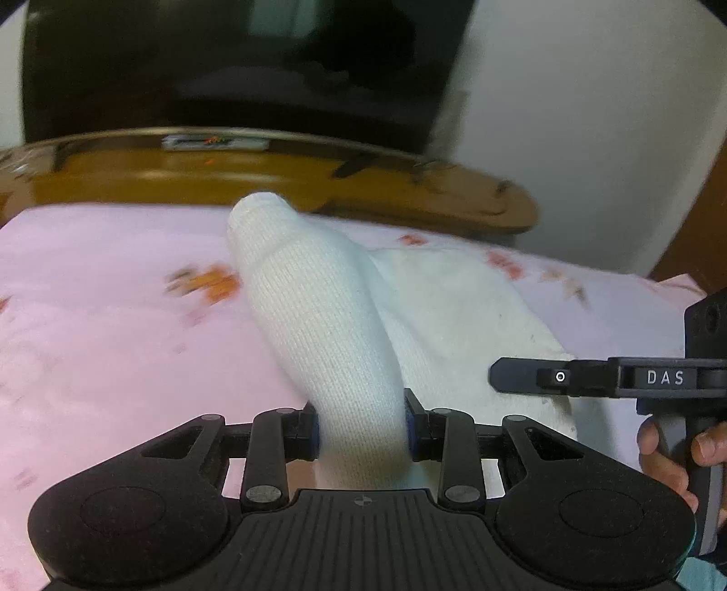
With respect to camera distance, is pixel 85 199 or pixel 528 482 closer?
pixel 528 482

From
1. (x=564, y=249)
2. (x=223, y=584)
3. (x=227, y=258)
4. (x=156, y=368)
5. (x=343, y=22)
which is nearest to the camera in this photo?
(x=223, y=584)

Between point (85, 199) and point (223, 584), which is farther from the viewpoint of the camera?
point (85, 199)

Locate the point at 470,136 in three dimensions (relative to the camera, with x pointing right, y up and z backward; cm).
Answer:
(37.0, 60.5, -102.1)

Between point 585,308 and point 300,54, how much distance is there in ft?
2.65

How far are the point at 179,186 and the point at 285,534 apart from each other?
801mm

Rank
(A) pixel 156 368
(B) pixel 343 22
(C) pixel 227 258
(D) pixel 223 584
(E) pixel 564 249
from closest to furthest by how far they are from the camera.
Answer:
1. (D) pixel 223 584
2. (A) pixel 156 368
3. (C) pixel 227 258
4. (B) pixel 343 22
5. (E) pixel 564 249

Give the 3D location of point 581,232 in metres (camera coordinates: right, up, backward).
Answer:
(1.037, 0.376, -1.339)

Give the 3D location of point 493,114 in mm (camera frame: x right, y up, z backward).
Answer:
(445, 672, -955)

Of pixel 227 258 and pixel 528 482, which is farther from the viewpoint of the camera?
pixel 227 258

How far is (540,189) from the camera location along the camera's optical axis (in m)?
1.18

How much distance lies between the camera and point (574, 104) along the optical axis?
89.2 centimetres

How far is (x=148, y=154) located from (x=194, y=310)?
0.69m

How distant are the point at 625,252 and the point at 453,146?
122.6 centimetres

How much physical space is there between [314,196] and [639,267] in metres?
1.95

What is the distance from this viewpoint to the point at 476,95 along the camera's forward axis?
2.977 ft

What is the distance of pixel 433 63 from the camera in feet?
2.10

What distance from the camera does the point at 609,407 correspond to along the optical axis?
384mm

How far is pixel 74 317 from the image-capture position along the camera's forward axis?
10.74 inches

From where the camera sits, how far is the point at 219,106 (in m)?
0.66

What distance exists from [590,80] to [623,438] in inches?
47.65

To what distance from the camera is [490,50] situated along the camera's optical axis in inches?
30.63

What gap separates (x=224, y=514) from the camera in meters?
0.05
